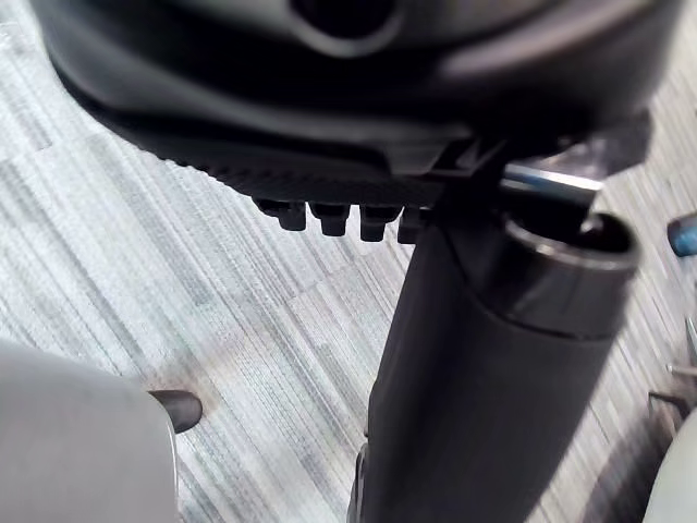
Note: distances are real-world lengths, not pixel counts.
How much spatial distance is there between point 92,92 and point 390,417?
0.076m

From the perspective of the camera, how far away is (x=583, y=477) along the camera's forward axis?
2.952 feet

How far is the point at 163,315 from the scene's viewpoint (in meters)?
0.513

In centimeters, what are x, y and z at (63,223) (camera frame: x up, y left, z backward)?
(8.2, 43.9, -47.3)

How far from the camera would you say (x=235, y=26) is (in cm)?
3.7

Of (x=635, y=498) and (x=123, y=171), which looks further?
(x=635, y=498)

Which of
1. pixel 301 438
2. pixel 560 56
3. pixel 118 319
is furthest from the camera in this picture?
pixel 301 438

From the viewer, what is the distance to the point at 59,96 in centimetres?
48.8

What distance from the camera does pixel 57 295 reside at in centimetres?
46.0

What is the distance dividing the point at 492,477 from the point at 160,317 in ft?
1.860

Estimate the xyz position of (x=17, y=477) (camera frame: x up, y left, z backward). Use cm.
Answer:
(-10.0, 17.5, -15.8)

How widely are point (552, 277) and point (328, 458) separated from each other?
0.643 metres

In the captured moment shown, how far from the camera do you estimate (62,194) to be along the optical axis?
0.477 meters

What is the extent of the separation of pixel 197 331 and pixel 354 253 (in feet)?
1.071

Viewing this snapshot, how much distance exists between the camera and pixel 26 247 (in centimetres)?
45.1

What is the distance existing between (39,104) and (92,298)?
0.303 metres

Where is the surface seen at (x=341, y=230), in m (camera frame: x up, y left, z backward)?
(0.018, 0.008, -0.122)

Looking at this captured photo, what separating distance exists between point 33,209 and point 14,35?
0.282 metres

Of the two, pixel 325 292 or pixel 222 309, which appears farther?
pixel 325 292

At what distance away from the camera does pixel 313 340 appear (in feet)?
2.013

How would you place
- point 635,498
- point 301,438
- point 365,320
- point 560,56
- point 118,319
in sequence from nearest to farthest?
1. point 560,56
2. point 118,319
3. point 301,438
4. point 365,320
5. point 635,498

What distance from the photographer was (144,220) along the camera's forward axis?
0.520 meters

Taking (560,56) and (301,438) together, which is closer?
(560,56)
